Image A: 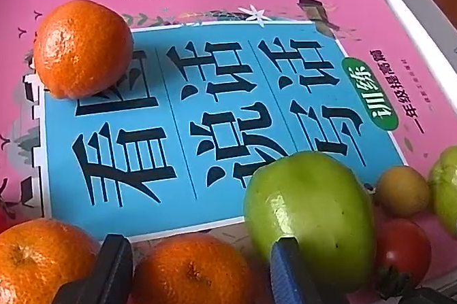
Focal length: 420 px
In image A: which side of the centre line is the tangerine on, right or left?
left
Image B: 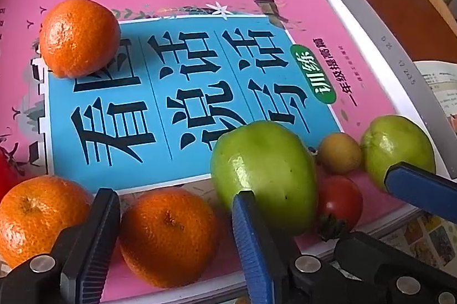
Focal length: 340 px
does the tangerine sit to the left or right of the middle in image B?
left
